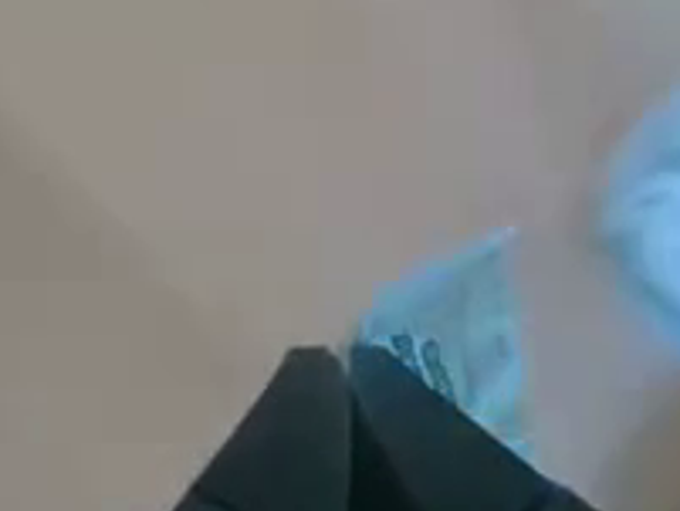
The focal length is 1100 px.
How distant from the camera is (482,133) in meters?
0.316

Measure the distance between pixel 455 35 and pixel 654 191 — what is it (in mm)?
68

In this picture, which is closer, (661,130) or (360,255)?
(360,255)

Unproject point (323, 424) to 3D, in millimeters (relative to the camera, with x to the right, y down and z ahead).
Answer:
(-2, 13, 87)

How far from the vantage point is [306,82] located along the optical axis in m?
0.290

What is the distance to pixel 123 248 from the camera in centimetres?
26.6

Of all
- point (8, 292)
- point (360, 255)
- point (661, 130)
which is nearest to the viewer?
point (8, 292)

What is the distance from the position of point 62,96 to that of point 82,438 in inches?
3.26

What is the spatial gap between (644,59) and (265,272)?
141 mm

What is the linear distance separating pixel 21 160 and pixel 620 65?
0.602 feet

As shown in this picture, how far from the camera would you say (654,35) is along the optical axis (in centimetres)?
34.6

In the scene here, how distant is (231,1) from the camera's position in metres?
0.280

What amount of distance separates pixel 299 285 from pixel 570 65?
109 mm

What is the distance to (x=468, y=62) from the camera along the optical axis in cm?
31.4

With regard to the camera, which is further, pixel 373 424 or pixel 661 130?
pixel 661 130

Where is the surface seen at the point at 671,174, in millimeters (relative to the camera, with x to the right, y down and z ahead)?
(86, -22, 301)

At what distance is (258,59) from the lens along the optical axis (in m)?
0.283

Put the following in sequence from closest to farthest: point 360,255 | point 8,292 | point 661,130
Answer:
point 8,292 → point 360,255 → point 661,130

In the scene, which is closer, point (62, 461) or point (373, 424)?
point (373, 424)

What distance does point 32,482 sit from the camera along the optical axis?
0.837 ft

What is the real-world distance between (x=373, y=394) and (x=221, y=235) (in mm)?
186

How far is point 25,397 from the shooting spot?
25.4 cm

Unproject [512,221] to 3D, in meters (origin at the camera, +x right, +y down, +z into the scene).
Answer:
(0.048, -0.010, 0.320)
